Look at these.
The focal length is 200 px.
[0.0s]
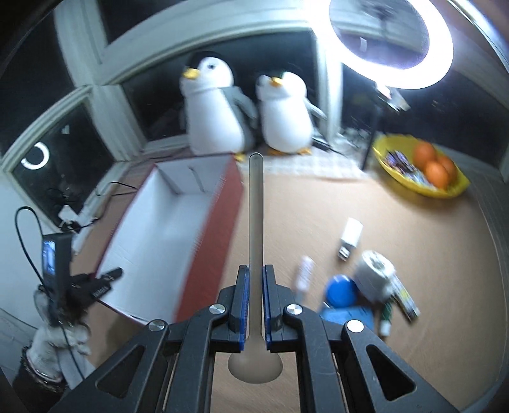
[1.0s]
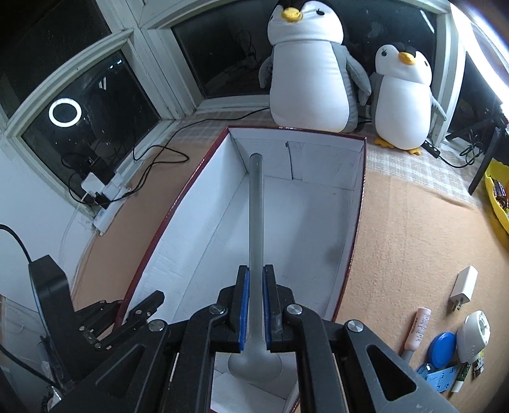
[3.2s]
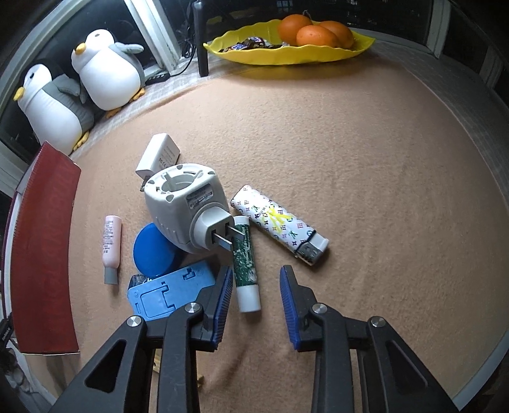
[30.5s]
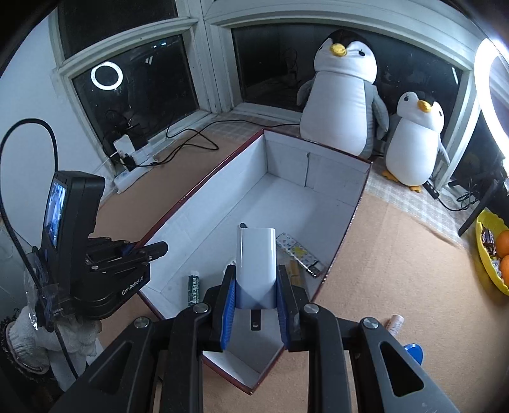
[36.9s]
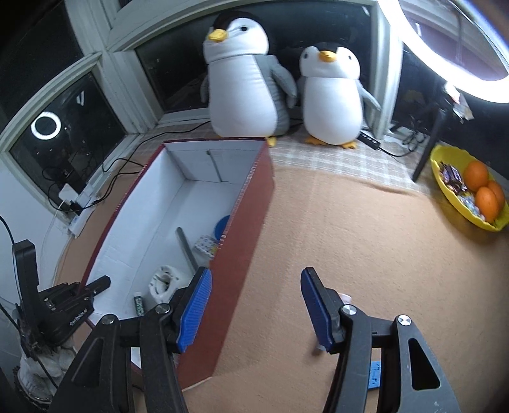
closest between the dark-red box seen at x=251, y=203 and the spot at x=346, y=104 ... The dark-red box seen at x=251, y=203
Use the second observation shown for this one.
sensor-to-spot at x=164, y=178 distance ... 408 mm
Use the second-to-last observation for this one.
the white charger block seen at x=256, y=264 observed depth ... 109 mm
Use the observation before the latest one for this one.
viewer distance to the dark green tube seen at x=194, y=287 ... 251 mm
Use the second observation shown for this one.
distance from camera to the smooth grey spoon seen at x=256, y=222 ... 133 mm
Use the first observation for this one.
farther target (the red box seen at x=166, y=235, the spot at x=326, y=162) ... The spot at x=326, y=162
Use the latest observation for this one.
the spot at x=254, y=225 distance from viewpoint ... 256 mm
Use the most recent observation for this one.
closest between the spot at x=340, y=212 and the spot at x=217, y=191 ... The spot at x=340, y=212
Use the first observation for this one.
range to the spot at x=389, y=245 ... 289 mm
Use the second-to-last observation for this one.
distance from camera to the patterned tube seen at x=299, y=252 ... 272 mm
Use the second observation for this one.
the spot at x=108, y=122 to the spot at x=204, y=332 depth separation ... 321 mm
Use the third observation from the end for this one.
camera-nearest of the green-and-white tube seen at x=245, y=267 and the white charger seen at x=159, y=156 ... The green-and-white tube
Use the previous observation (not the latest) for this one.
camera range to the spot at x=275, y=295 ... 104 mm
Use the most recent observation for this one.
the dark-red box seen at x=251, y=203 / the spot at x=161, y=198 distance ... 193 mm
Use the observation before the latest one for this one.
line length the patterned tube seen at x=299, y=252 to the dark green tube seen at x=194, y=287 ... 155 mm
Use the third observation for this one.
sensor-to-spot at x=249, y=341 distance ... 128 mm
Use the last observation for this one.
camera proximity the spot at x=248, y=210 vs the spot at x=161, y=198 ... The spot at x=248, y=210
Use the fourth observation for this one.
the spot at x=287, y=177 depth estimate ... 372 mm
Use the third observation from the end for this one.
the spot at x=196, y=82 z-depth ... 265 mm
